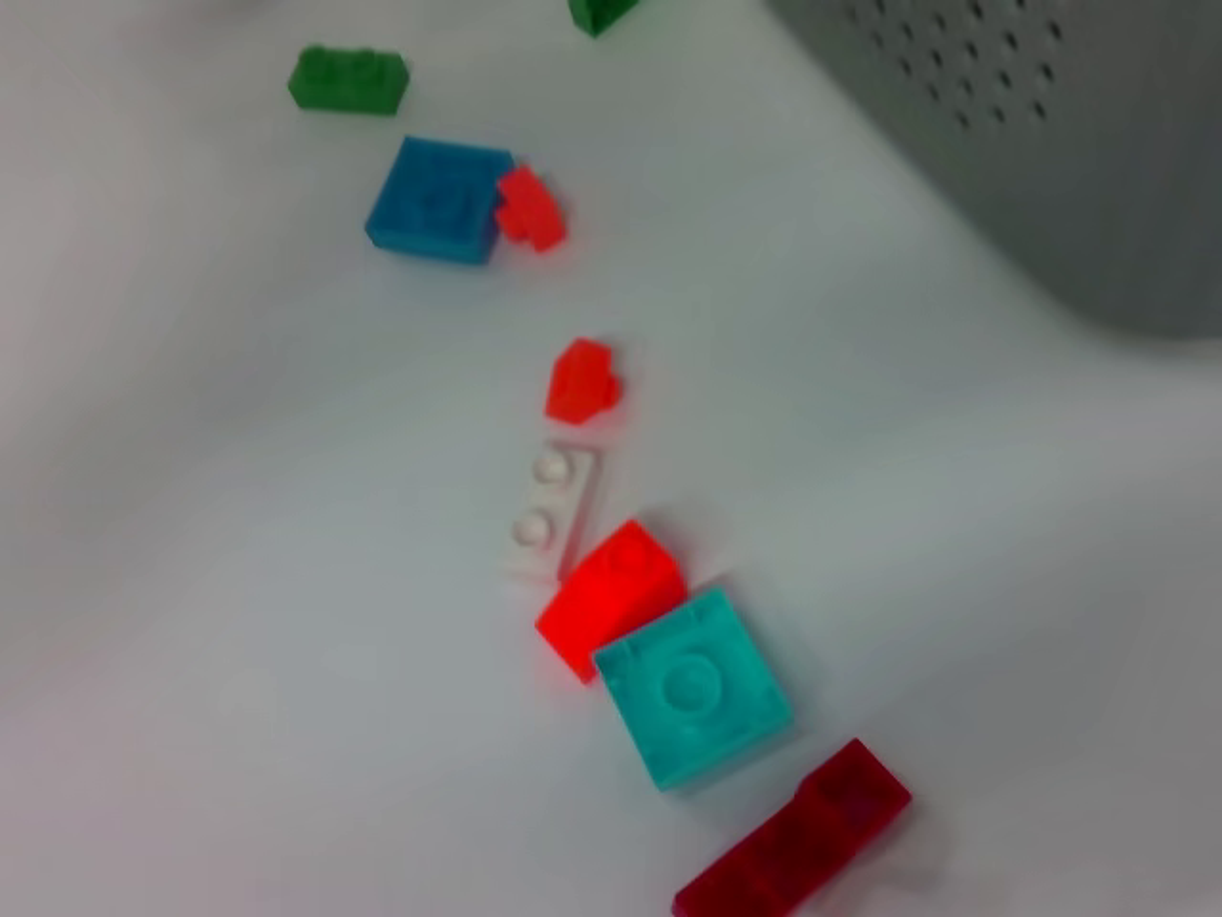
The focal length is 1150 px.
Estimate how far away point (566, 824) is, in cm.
24.0
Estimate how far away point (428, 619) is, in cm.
26.7
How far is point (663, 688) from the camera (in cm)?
24.1
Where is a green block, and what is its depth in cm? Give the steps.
Pixel: (346, 79)
Endpoints: (291, 75), (407, 85)
Size in the image = √((407 − 291)² + (85 − 75)²) = 116 px
Real size ≈ 3.4 cm
Distance = focal length × real size ÷ size in the image = 1150 × 3.4 ÷ 116 = 33.7 cm
